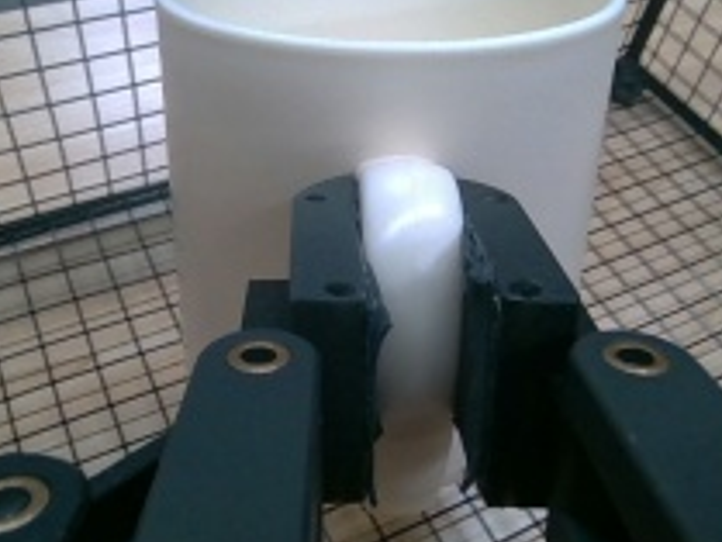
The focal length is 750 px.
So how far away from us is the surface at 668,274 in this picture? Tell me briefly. 27.2 cm or so.
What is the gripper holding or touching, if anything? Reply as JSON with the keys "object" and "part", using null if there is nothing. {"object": "white mug", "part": "handle"}
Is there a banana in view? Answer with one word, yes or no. No
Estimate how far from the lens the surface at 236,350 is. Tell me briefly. Approximately 7.3 cm.
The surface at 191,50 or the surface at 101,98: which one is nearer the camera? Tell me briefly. The surface at 191,50 is nearer the lens.
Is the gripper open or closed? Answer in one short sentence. The gripper is closed around something between its jaws.
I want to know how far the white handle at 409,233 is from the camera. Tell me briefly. The white handle at 409,233 sits about 8.8 cm away.
